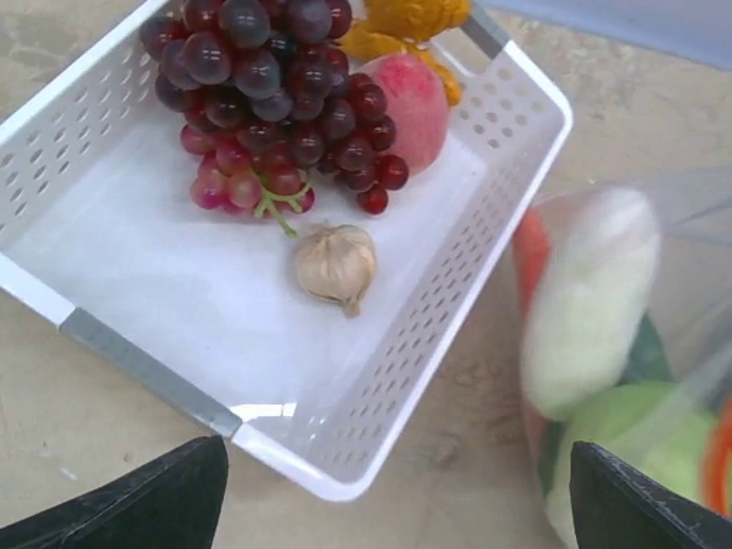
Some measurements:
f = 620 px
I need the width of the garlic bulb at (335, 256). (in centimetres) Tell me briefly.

The true width of the garlic bulb at (335, 256) is 4.5cm.

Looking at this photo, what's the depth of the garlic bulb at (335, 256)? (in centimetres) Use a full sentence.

From the lens, the garlic bulb at (335, 256) is about 34.7cm away.

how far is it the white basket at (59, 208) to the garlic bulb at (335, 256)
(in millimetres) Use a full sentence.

The actual distance between the white basket at (59, 208) and the garlic bulb at (335, 256) is close to 144mm.

